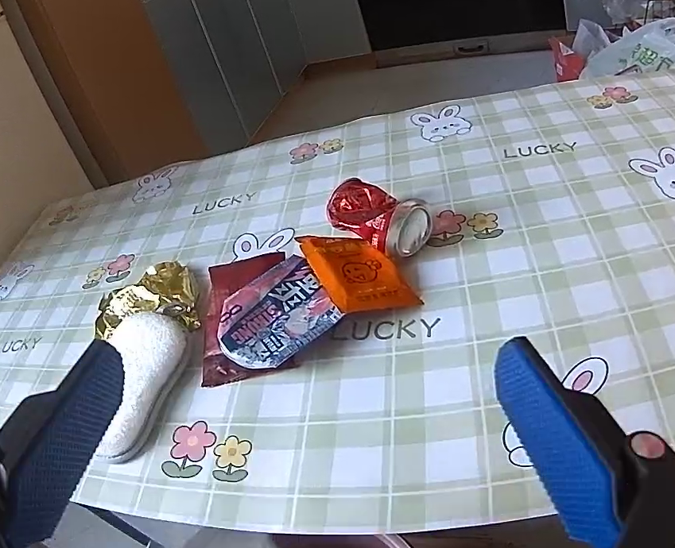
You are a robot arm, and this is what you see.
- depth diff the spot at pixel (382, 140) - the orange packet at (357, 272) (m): 0.21
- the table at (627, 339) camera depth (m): 0.33
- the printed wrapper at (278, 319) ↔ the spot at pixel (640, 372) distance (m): 0.30
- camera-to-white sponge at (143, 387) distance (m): 0.40
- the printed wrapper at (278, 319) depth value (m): 0.42
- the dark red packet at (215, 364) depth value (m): 0.43
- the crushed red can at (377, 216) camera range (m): 0.43
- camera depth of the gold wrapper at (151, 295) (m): 0.49
